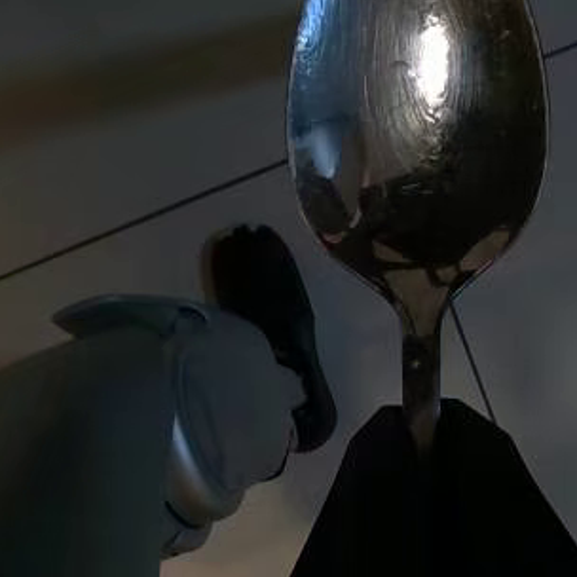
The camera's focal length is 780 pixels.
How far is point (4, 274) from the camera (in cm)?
64.8
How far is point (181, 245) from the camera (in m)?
0.638
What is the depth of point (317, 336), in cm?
64.3
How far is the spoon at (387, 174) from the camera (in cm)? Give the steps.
Physical span ≈ 3.6 cm
Edge pixels: (295, 174), (539, 174)
Apparent span = 539 - 295 = 244 px
Distance from the camera = focal length * physical span / apparent span = 780 * 3.6 / 244 = 11.5 cm
